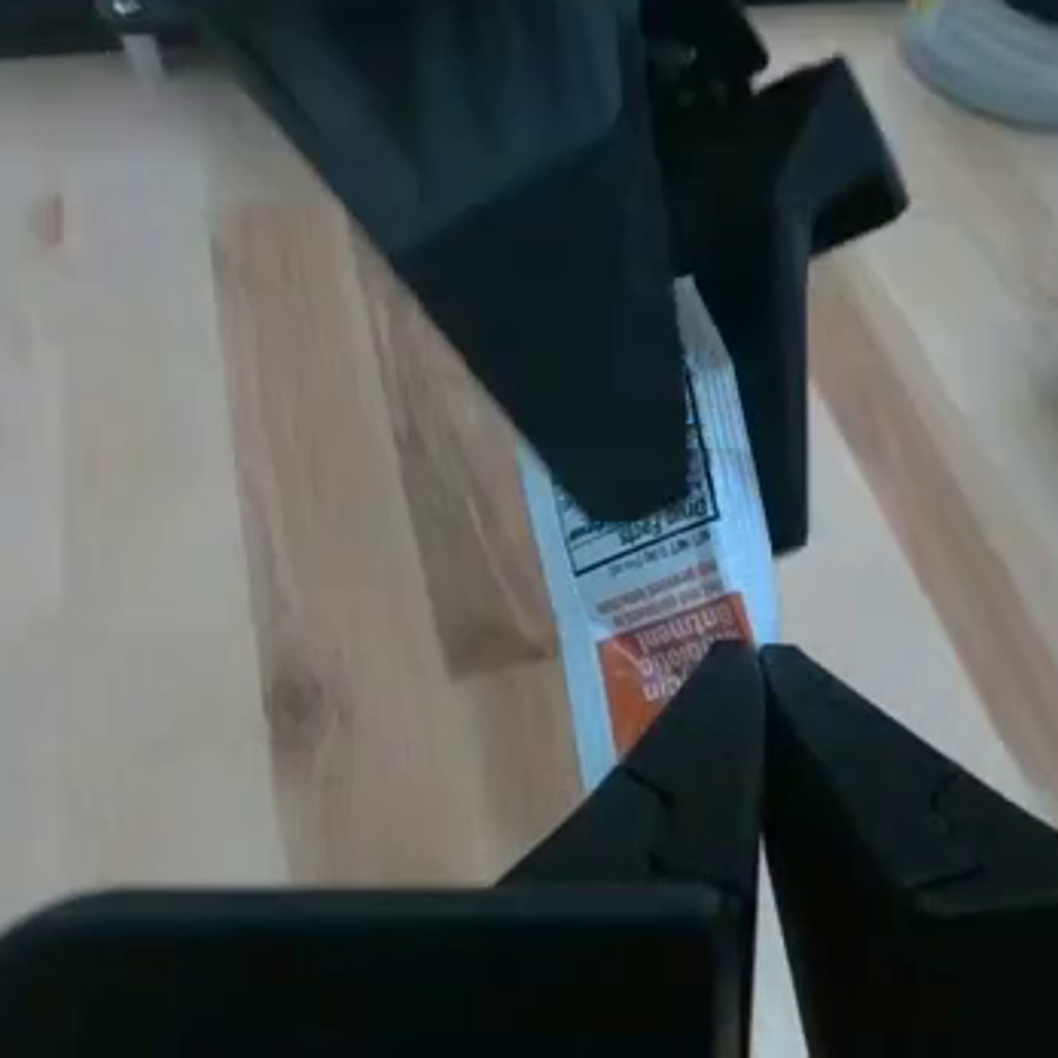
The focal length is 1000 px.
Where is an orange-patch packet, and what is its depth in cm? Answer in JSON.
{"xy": [657, 580], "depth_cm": 11.5}
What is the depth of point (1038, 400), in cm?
32.8
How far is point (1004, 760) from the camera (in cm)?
25.3
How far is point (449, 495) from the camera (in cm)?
27.9
